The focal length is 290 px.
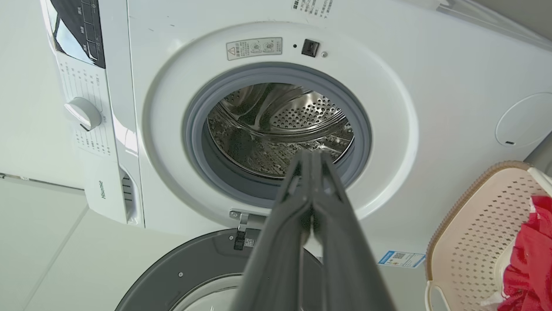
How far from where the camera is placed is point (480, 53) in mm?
375

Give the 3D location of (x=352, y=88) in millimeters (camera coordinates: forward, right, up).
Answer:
(449, 121, 106)

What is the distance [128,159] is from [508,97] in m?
0.67

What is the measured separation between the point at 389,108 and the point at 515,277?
0.37 meters

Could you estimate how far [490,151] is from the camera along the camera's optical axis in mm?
490

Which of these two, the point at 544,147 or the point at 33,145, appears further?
the point at 33,145

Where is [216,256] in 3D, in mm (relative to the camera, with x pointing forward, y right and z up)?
(611, -119, -205)

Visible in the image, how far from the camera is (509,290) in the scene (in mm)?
460

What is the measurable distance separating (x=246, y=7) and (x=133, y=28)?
157 millimetres

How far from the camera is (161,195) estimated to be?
627mm

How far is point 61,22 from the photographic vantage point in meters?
0.41

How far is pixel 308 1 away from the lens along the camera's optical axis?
0.35m

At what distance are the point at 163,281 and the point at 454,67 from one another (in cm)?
62.5

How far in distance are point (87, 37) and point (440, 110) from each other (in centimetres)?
53.6

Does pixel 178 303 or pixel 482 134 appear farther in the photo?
pixel 178 303

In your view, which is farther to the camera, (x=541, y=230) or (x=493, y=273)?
(x=493, y=273)

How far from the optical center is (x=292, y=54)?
0.42 meters

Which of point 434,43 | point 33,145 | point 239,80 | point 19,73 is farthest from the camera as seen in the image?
point 33,145

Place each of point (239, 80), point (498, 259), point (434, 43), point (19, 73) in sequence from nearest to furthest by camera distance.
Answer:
point (434, 43), point (239, 80), point (498, 259), point (19, 73)

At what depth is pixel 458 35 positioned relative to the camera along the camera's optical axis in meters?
0.36

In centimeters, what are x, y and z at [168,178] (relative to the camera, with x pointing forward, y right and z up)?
(60.8, -21.4, -4.5)

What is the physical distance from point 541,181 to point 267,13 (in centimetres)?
41.2

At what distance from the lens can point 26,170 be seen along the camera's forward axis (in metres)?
1.48
